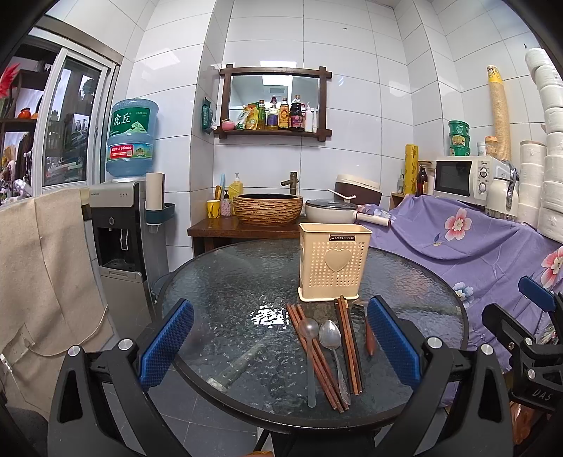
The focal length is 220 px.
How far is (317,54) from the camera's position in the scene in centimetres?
115.9

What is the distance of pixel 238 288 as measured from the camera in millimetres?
490

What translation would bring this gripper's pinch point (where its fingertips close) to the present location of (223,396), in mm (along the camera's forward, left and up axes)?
(76, 71, -164)

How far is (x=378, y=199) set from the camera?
4.080ft

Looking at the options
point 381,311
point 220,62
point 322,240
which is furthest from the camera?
point 220,62

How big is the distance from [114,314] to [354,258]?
1.26 metres

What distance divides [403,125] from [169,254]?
1.86m

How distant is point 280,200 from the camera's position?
103.3 centimetres

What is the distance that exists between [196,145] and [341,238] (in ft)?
3.26

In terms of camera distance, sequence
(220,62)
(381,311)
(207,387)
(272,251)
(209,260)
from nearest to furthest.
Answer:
(381,311) < (207,387) < (209,260) < (272,251) < (220,62)

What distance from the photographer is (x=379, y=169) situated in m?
1.41

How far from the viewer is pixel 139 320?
2.949ft

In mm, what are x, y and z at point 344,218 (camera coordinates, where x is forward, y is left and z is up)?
(1033, -312, 88)

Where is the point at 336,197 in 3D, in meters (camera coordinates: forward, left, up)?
(1.286, -0.342, 0.242)

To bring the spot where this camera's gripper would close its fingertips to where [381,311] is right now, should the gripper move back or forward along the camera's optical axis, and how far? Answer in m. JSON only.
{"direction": "back", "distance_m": 0.038}

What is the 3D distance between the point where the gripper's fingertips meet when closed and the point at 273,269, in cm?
48.3

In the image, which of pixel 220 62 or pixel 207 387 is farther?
pixel 220 62

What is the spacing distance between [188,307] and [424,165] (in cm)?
154.3

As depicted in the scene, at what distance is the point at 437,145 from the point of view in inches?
41.62

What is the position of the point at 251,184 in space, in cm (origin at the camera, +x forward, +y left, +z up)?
(142.2, 20.0, 35.6)

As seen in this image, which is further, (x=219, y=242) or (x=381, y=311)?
(x=219, y=242)

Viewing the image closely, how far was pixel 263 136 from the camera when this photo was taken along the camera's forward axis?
134.1 cm

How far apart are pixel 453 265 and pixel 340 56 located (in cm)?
158.0

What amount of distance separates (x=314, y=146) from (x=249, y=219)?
0.71 meters

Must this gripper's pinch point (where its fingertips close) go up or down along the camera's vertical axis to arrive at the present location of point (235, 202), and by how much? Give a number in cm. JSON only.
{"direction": "up", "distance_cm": 21.4}

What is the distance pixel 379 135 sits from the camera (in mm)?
1335

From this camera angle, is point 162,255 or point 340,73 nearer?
point 162,255
